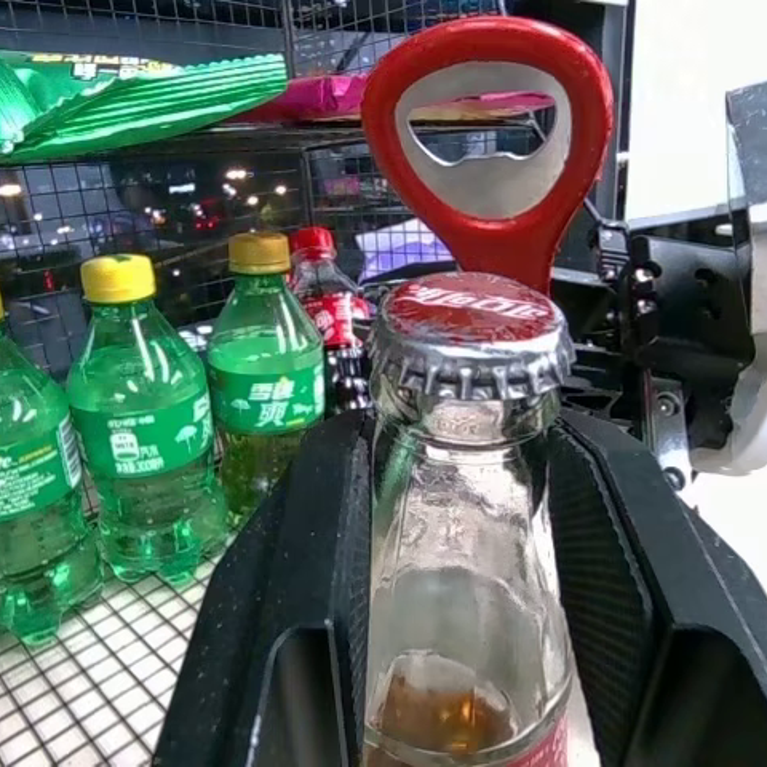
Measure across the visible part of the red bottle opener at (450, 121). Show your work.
True size: about 4.2 cm
Opposite edges: (367, 84), (592, 185)
Size in pixels = sqrt((592 - 367)^2 + (185 - 84)^2) = 247 px
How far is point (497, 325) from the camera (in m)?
0.093
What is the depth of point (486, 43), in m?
0.099
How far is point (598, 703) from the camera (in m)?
0.082
